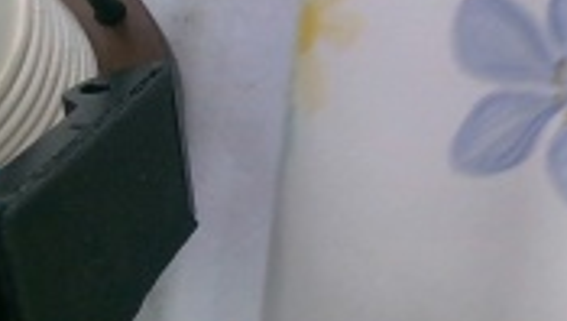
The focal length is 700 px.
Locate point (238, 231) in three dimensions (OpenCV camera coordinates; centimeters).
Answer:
(-1.1, 1.9, 19.6)

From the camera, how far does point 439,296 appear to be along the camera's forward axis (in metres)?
0.07

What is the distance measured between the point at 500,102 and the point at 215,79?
0.505ft

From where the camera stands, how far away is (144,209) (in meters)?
0.09

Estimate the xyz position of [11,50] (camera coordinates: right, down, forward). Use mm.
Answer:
(-55, -23, 157)

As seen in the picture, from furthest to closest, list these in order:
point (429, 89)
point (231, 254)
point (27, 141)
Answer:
point (231, 254) > point (27, 141) > point (429, 89)

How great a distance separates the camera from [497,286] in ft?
0.21

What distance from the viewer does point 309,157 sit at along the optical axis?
75 millimetres

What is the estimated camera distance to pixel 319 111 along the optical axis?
74 millimetres

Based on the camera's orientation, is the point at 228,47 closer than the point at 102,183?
No

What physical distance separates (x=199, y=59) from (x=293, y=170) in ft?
0.46

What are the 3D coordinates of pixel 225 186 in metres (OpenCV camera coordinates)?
(-0.015, 0.007, 0.200)

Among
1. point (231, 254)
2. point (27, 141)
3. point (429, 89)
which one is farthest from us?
point (231, 254)

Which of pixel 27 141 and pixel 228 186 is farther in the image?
pixel 228 186

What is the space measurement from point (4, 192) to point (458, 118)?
41 millimetres

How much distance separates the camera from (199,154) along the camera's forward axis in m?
0.20

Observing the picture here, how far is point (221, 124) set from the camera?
8.09 inches

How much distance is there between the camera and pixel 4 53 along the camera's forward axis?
156mm

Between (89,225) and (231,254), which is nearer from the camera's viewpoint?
(89,225)

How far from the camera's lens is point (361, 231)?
0.231ft

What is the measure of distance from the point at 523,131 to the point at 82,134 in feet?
0.15

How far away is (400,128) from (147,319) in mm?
139
